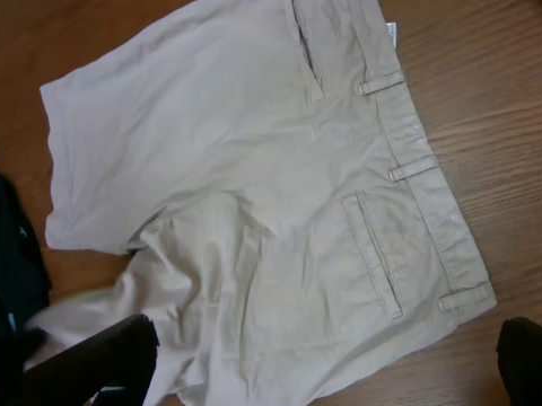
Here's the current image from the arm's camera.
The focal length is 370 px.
Lateral offset, tool tip to the cloth @ [245, 162]?
(1) left: 0.106 m
(2) right: 0.106 m
(1)
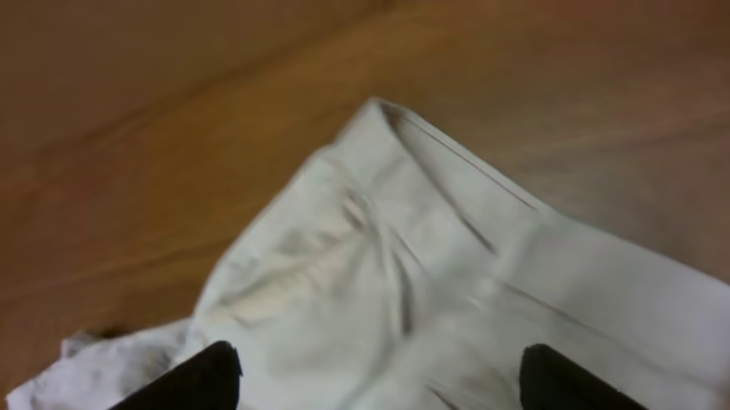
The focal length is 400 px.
Lateral offset, tool tip to the cloth @ [404, 271] (m)?
right: 0.017 m
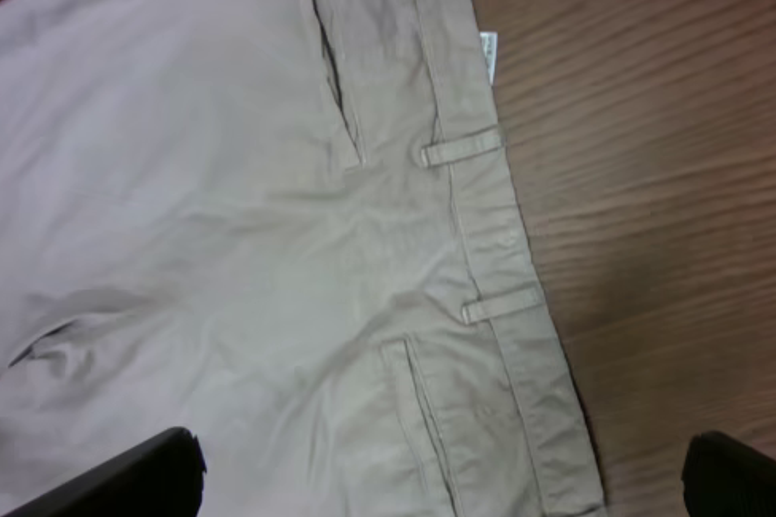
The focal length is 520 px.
Lateral offset, tool tip to the cloth @ [236, 271]?
(1) left: 0.155 m
(2) right: 0.155 m
(1)
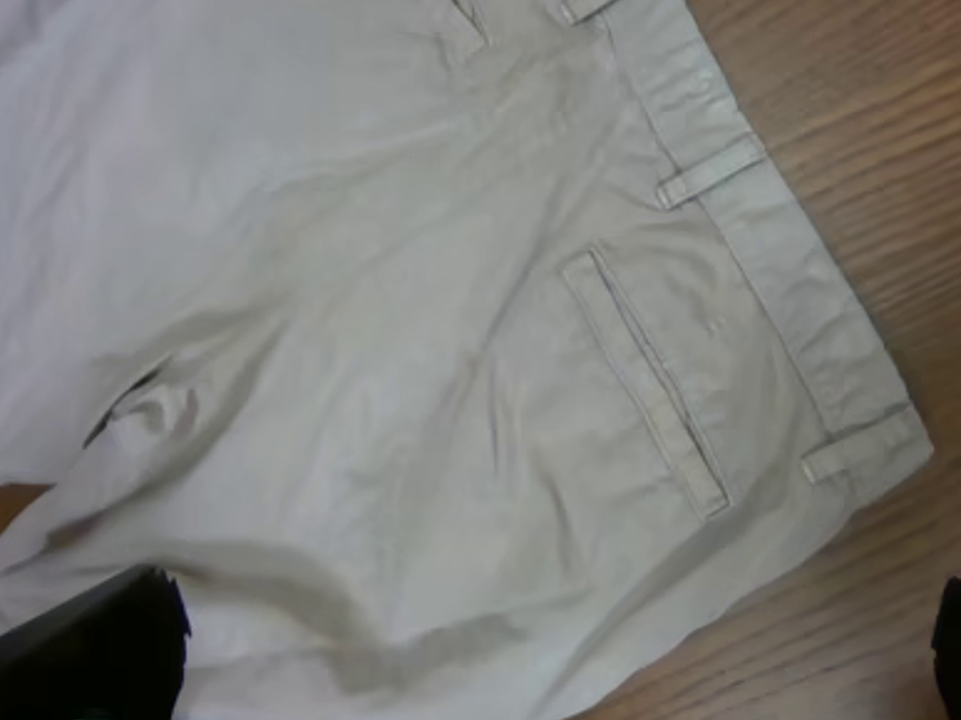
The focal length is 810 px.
Lateral offset, tool tip to the cloth @ [363, 286]?
(1) right: 0.109 m
(2) left: 0.109 m
(2)
